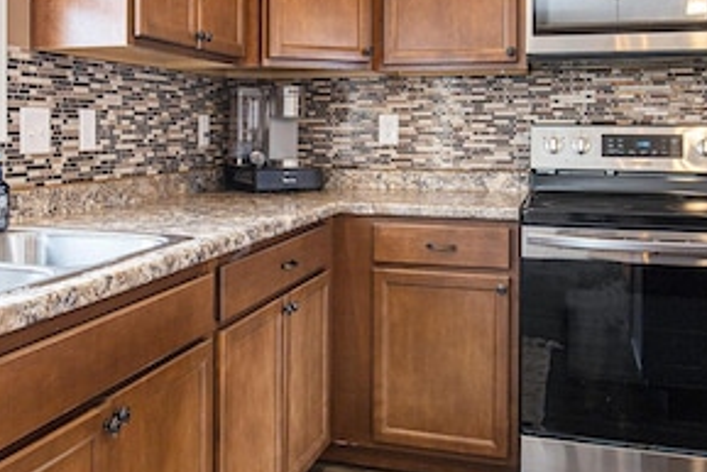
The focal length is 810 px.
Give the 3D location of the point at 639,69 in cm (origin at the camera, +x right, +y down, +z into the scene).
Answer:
(105, -63, 308)

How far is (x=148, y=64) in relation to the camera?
2644mm

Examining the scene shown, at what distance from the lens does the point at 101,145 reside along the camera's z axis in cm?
245

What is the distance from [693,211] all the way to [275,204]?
1286 mm

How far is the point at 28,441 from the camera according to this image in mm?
1206

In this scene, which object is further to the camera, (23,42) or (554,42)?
(554,42)

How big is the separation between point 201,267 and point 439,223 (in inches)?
44.4

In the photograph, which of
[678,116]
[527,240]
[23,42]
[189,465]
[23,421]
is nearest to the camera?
[23,421]

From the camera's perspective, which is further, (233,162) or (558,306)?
(233,162)

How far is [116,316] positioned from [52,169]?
984 millimetres

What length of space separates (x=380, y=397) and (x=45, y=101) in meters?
1.47

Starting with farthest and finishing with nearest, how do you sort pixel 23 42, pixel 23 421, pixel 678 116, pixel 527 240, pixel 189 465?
pixel 678 116, pixel 527 240, pixel 23 42, pixel 189 465, pixel 23 421

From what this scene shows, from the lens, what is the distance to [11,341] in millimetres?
1148

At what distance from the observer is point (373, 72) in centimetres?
303

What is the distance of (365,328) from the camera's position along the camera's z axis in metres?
2.80

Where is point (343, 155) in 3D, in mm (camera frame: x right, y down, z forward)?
(-47, -339, 3335)

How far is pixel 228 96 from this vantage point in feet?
10.9

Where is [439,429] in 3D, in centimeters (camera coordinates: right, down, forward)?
(27, 62, 281)

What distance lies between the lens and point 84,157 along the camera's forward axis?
237 cm

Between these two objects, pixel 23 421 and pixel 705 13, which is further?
pixel 705 13

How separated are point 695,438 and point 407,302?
3.00 feet

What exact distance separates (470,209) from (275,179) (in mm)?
743

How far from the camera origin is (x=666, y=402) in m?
2.58
